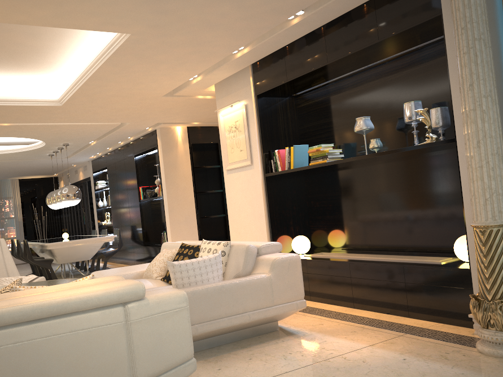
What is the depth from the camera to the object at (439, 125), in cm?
416.1
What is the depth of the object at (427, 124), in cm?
400.1
